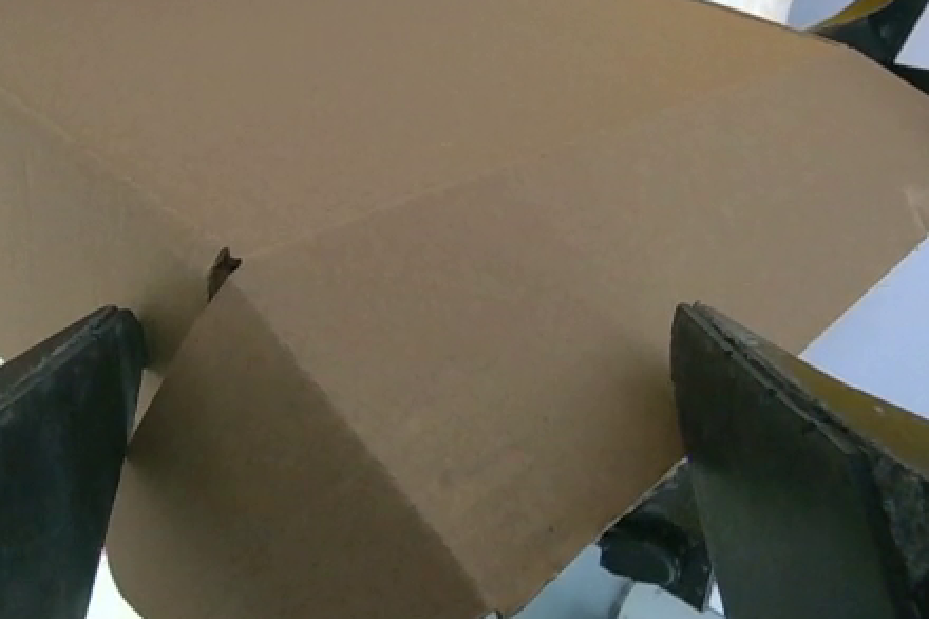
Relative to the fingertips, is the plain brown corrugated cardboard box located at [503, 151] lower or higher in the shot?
Higher
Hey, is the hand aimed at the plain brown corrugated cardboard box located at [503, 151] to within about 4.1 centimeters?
Yes
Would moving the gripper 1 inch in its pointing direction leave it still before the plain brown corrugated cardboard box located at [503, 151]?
Yes
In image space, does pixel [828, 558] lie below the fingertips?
Yes
